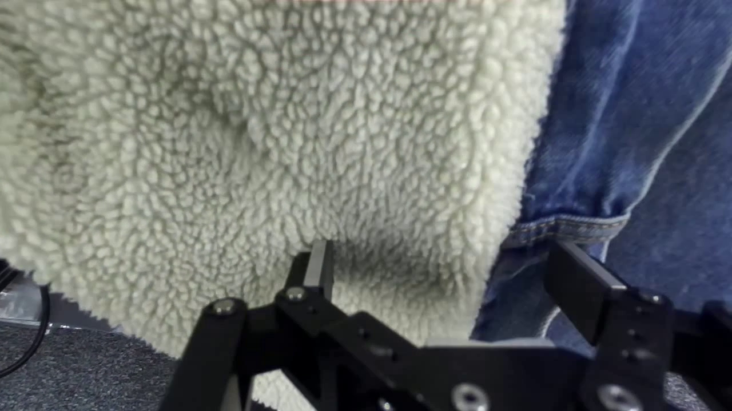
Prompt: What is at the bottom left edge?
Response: It is a thin black cable.

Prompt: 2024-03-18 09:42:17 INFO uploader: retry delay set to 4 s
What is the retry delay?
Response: The retry delay is 4 s.

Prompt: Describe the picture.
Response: A black gripper is held over a cream, fleecy fabric lying next to blue denim, with a dark grey carpet-like surface below.

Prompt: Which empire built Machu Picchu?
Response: The Inca Empire built Machu Picchu.

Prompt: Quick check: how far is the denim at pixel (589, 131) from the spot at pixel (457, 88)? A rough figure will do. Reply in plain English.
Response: Straight line: 2 inches.

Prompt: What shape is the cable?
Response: It is a thin, curved line.

